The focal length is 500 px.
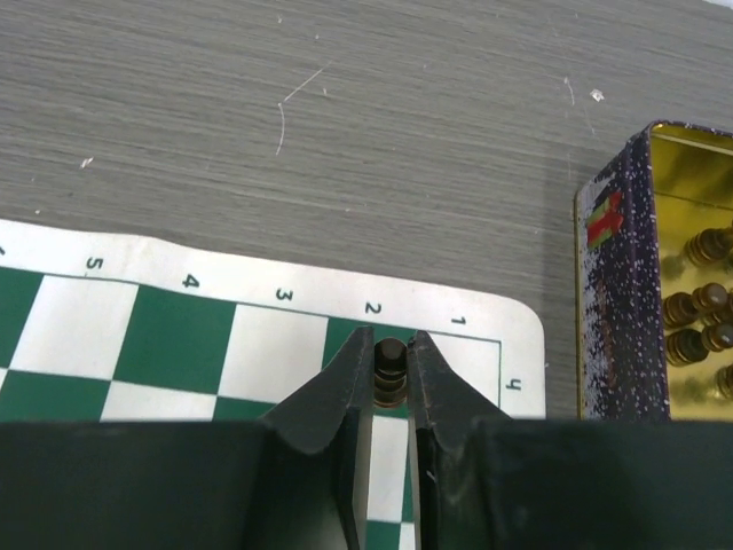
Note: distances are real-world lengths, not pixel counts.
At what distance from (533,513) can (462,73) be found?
0.886 feet

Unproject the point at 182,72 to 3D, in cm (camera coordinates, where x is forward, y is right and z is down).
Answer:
(24.2, -8.7, -9.6)

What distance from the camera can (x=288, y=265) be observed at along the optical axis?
212mm

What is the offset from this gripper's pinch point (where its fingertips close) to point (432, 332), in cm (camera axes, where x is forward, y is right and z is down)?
(6.1, 2.2, 0.5)

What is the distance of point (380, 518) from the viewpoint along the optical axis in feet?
0.593

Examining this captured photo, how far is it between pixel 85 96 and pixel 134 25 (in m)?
0.047

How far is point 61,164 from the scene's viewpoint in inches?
8.52

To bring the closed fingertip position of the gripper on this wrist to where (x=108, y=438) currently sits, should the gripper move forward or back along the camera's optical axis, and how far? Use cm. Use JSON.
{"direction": "back", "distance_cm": 11.4}

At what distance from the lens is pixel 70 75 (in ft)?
0.764

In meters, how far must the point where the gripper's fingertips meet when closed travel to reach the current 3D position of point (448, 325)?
0.069

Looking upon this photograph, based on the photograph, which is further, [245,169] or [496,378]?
[245,169]

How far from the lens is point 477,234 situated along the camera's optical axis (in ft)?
0.758

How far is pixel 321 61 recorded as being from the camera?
0.256 metres

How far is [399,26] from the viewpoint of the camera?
10.72 inches

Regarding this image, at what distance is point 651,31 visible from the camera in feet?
0.990

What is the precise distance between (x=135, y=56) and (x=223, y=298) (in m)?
0.130

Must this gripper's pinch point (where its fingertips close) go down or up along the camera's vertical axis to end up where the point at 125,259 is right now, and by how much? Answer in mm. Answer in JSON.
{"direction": "up", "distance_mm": 26}

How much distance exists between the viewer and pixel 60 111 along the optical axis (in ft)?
0.739

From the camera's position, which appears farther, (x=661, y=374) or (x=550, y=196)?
(x=550, y=196)

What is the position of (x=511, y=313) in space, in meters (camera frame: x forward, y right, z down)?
(0.217, 0.065, 0.017)

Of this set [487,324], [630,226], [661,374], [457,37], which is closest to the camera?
[661,374]

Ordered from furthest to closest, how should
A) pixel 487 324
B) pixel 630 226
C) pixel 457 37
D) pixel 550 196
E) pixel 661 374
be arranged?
pixel 457 37
pixel 550 196
pixel 487 324
pixel 630 226
pixel 661 374

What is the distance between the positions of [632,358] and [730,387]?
82mm

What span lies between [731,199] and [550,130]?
0.099 meters

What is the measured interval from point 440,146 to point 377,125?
0.108 ft

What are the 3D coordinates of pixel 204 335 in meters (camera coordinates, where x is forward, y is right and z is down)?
(0.197, -0.063, 0.024)

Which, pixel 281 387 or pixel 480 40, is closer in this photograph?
pixel 281 387
